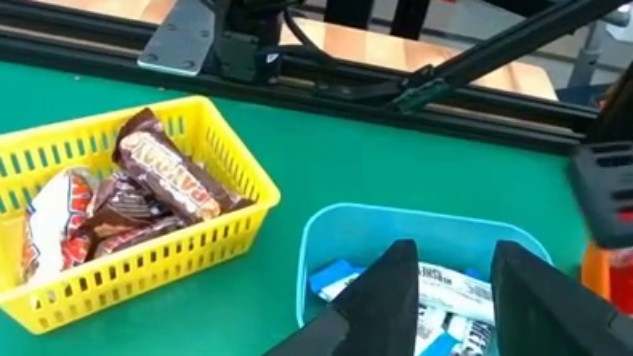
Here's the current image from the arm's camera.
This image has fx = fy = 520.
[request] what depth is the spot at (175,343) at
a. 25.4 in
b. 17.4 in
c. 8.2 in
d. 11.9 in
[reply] d. 11.9 in
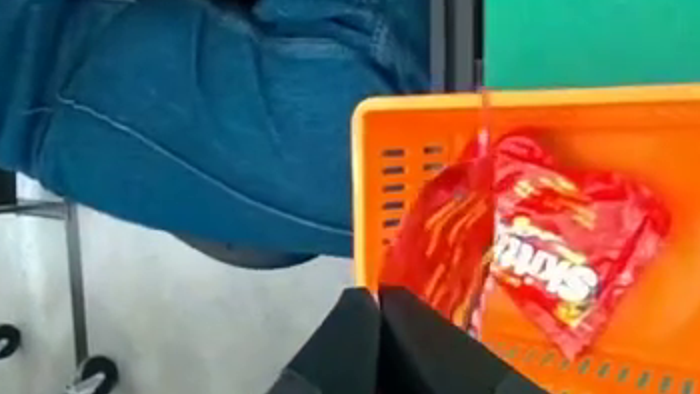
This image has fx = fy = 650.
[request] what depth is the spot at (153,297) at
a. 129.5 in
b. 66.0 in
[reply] b. 66.0 in
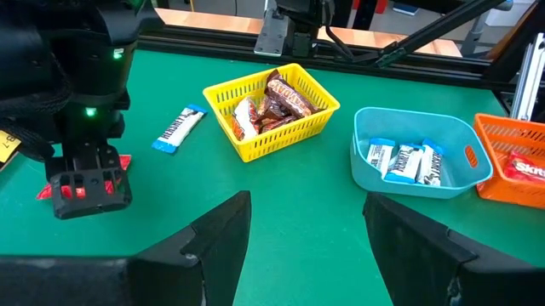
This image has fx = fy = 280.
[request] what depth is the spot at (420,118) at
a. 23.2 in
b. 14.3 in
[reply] b. 14.3 in
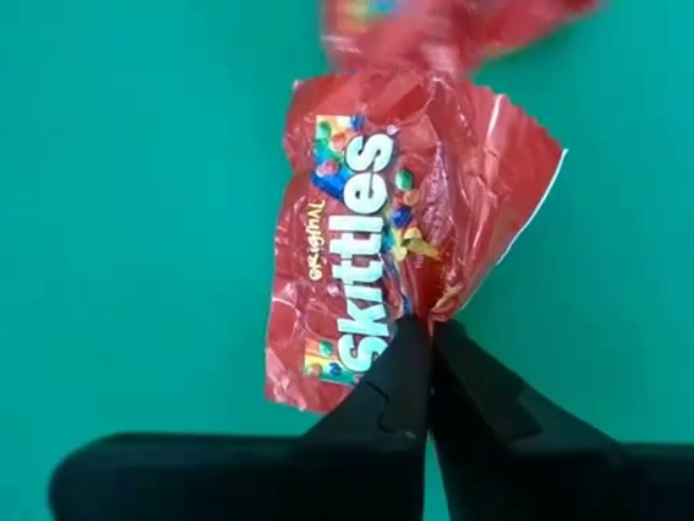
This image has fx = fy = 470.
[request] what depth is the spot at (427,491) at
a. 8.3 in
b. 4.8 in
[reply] b. 4.8 in
